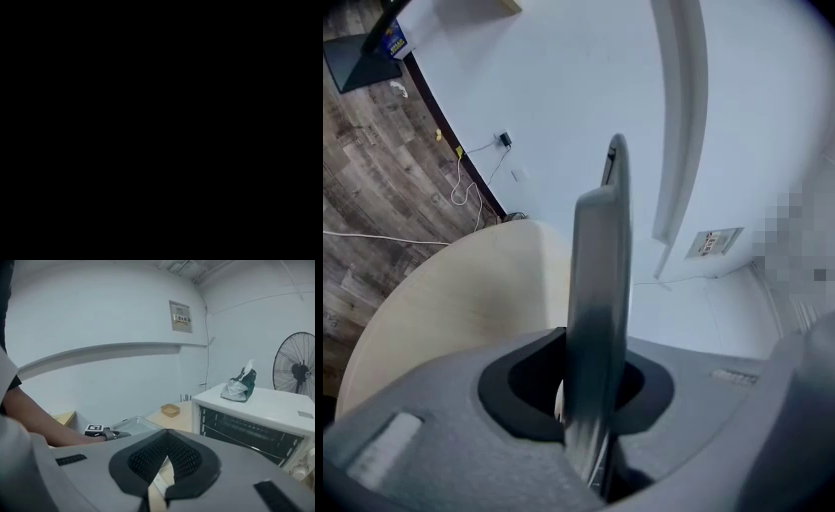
Which one is deeper in the image, the spot at (233, 398) or the spot at (129, 415)? the spot at (129, 415)
The spot at (201, 306) is how far from the camera, in meters? 1.43 m
Which is further into the scene, the spot at (192, 350) or the spot at (137, 349)? the spot at (192, 350)
